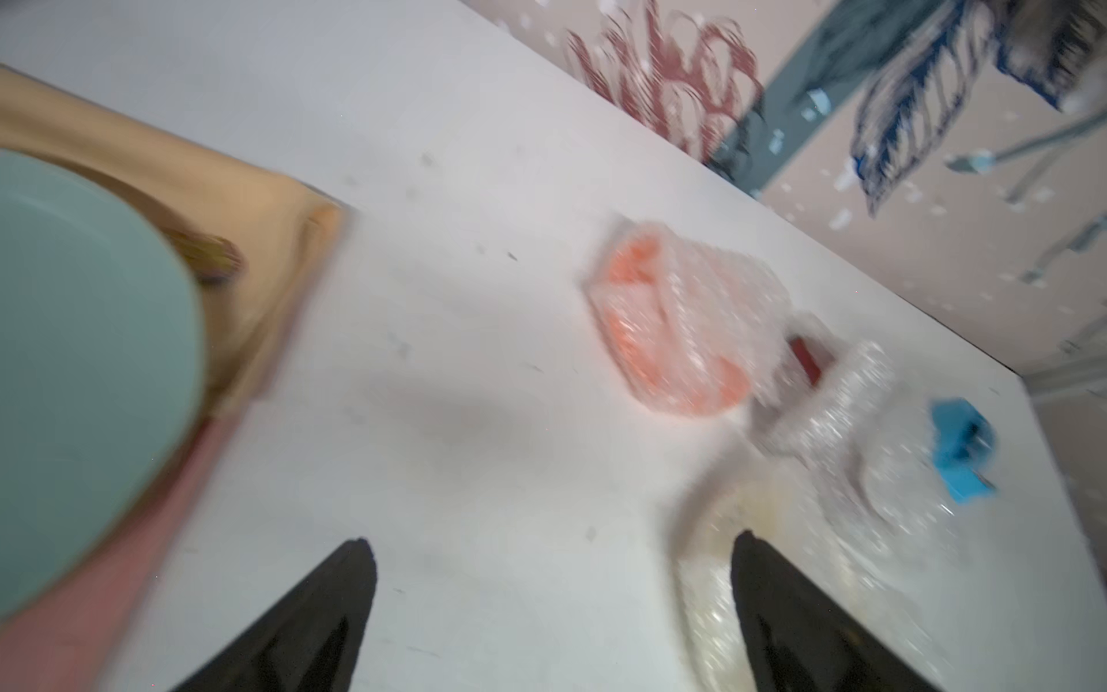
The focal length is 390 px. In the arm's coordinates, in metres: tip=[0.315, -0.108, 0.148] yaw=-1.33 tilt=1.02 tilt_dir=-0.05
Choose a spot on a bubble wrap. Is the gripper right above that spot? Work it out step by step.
Bubble wrap: pixel (693, 306)
Spot straight below the gripper: (443, 559)
Gap right in the picture: about 0.143 m
Gap up in the picture: about 0.148 m
Picture right, in the arm's axes = (cos(yaw), sin(yaw)) = (cos(-1.33), sin(-1.33)) = (0.238, -0.971)
Picture up, in the arm's axes = (-sin(yaw), cos(yaw)) = (0.971, 0.238)
Move = gap right * picture right + gap up * picture up = 0.143 * (0.238, -0.971) + 0.148 * (0.971, 0.238) = (0.178, -0.104) m
Goal = tip + move = (0.315, -0.108) + (0.178, -0.104) = (0.493, -0.212) m
Distance to move = sqrt(0.178^2 + (-0.104)^2) = 0.206 m
Lined up (within 0.02 m)? 0.206 >= 0.02, so no
